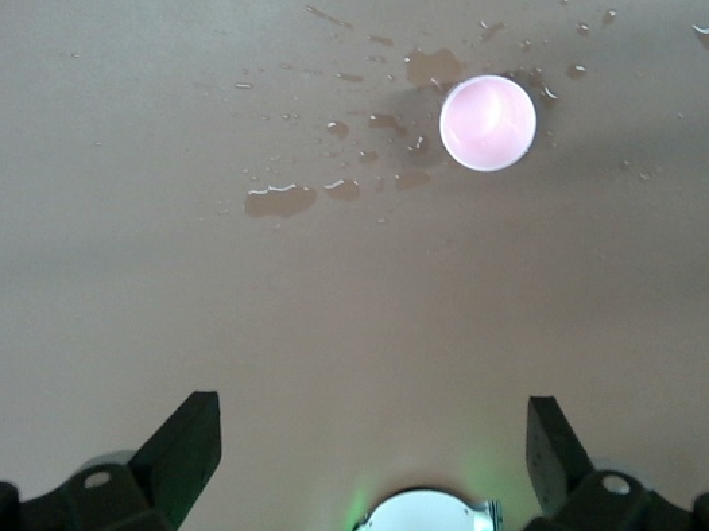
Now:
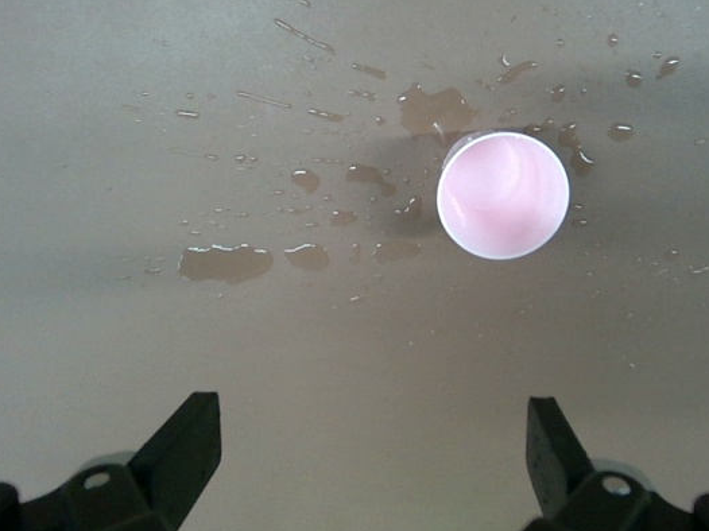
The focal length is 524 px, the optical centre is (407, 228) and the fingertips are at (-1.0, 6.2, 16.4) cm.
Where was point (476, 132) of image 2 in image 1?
[465, 80]
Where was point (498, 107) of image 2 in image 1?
[480, 60]
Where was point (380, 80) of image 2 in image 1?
[389, 46]
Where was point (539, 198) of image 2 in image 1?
[517, 126]
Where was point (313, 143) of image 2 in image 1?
[341, 100]
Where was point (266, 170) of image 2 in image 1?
[306, 124]
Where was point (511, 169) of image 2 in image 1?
[494, 105]
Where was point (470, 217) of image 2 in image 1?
[467, 145]
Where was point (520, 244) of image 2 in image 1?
[506, 162]
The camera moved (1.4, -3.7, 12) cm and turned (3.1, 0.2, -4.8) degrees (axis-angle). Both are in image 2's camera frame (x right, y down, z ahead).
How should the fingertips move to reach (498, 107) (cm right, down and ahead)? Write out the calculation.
In image 1: (480, 60)
Lens distortion: small
Corrected for the turn = (480, 60) rotated by (-3.1, -0.2, 4.8) degrees = (489, 97)
Disparity in y = 97 - 107 = -10 px
Pixels from centre = 97 - 228 = -131 px
Depth = (focal length × move down - pixels from centre × move ahead) / disparity = (524 × (-3.7) - (-131) × 12) / (-10) = (-1938.8 - (-1572)) / (-10) = -366.8 / (-10) = 36.7 cm
Right of the camera = (x - centre x) × depth / focal length = (498 - 407) × 36.7 / 524 = 6.4 cm
Down from the camera = (y - centre y) × depth / focal length = (107 - 228) × 36.7 / 524 = -8.5 cm
Offset = (right, down, depth) - fingertips = (6.4, -8.5, 36.7) - (-1.0, 6.2, 16.4) = (7.4, -14.7, 20.3) cm
Is that point where the fingertips would close? no
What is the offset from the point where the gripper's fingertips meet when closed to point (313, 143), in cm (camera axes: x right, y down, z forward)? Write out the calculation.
In image 1: (341, 100)
Lens distortion: small
Corrected for the turn = (341, 100) rotated by (-3.1, -0.2, 4.8) degrees = (350, 125)
Disparity in x = 350 - 313 = 37 px
Pixels from centre = 350 - 407 = -57 px
Depth = (focal length × move right - pixels from centre × move ahead) / disparity = (524 × 1.4 - (-57) × 12) / 37 = (733.6 - (-684)) / 37 = 1417.6 / 37 = 38.3 cm
Right of the camera = (x - centre x) × depth / focal length = (313 - 407) × 38.3 / 524 = -6.9 cm
Down from the camera = (y - centre y) × depth / focal length = (143 - 228) × 38.3 / 524 = -6.2 cm
Offset = (right, down, depth) - fingertips = (-6.9, -6.2, 38.3) - (-1.0, 6.2, 16.4) = (-5.9, -12.4, 21.9) cm
Is that point where the fingertips would close? no
